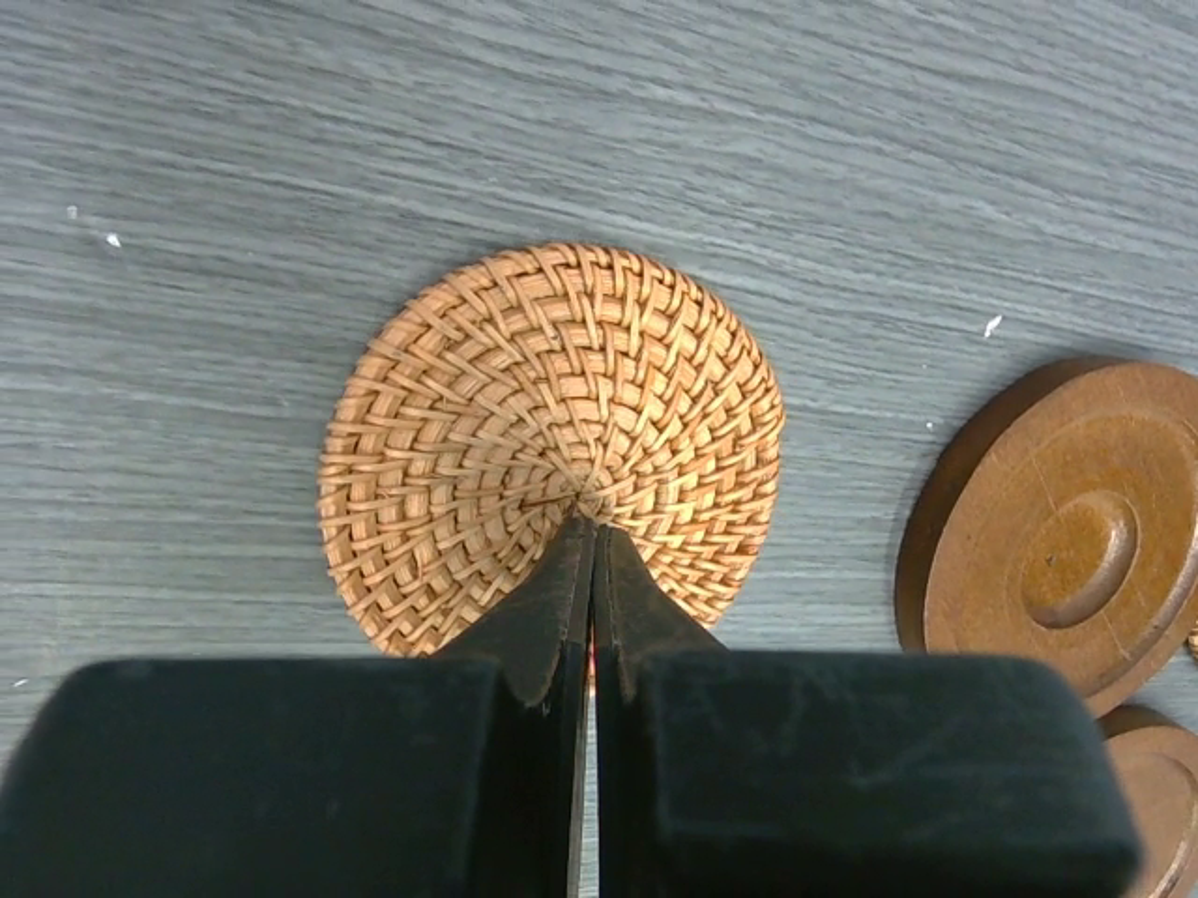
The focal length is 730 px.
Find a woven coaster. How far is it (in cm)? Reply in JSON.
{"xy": [558, 378], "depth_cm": 13.9}
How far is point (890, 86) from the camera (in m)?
0.151
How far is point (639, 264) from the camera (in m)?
0.141
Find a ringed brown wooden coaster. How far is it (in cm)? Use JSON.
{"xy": [1051, 537], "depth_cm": 19.1}
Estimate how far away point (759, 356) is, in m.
0.153
